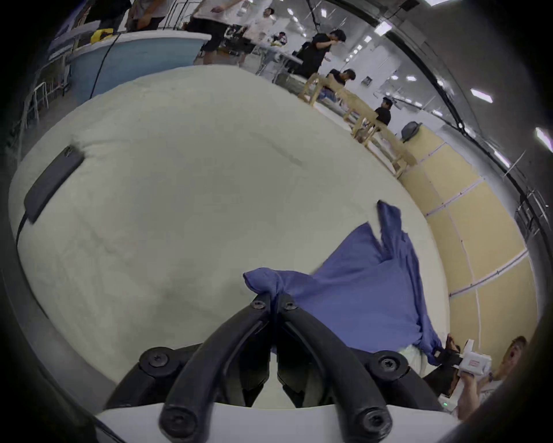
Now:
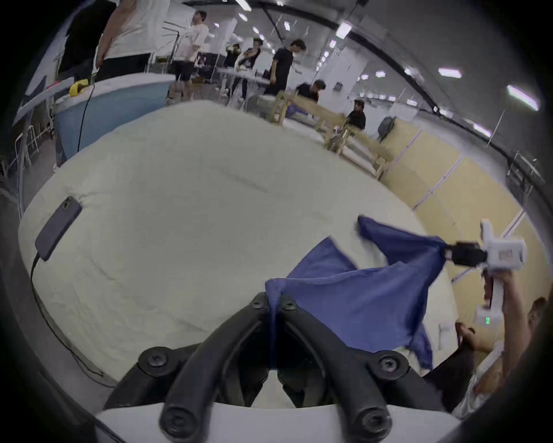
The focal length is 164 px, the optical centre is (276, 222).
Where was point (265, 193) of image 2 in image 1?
[302, 171]
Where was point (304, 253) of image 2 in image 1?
[339, 244]
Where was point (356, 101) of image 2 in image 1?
[385, 99]
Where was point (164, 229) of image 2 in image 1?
[185, 193]
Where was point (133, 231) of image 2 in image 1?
[144, 190]
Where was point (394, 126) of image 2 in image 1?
[419, 132]
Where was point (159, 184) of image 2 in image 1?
[183, 139]
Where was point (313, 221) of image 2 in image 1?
[347, 211]
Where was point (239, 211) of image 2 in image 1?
[276, 185]
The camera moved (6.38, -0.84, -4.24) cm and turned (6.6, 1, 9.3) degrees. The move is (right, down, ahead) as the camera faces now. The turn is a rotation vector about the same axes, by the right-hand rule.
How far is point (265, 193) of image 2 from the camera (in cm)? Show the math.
Match in image 1: (302, 171)
Lens distortion: small
Corrected for the turn = (302, 171) rotated by (-6.6, -1, -9.3) degrees = (292, 188)
Shift in x = 292 - 265 = 27 px
Pixels from centre = 292 - 276 = 16 px
Depth = (focal length · move right - pixels from centre · move ahead) / shift = (164 · 6.38 - 16 · (-4.24)) / 27 = (1046.32 - (-67.84)) / 27 = 1114.16 / 27 = 41.3 cm
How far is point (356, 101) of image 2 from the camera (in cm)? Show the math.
Match in image 1: (385, 99)
Lens distortion: too large to triangulate
Depth by eye ≈ 257.3 cm
